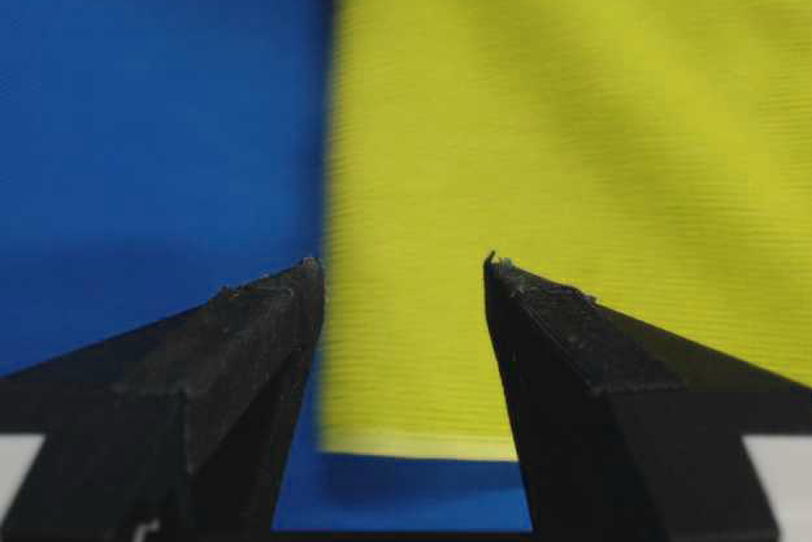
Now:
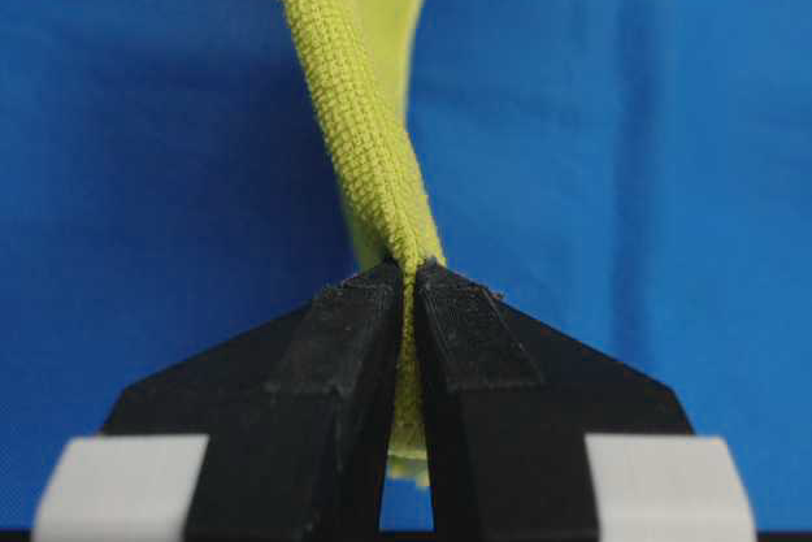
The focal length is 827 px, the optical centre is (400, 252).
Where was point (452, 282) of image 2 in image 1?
on the gripper
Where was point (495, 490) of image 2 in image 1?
on the gripper
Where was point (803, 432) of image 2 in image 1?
out of view
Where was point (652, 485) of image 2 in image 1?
on the gripper
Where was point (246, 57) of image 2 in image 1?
out of view
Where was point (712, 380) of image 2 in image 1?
out of view
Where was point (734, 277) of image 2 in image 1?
out of view
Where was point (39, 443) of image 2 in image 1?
out of view
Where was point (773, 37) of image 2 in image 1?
out of view
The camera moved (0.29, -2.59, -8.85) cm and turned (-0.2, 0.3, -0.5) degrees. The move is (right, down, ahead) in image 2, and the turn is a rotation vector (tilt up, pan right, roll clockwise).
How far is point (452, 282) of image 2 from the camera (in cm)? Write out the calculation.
Same point in image 1: it moves with the camera, so can't triangulate
Depth: about 12.7 cm
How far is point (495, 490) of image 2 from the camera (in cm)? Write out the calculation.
Same point in image 1: it moves with the camera, so can't triangulate
Depth: about 6.5 cm
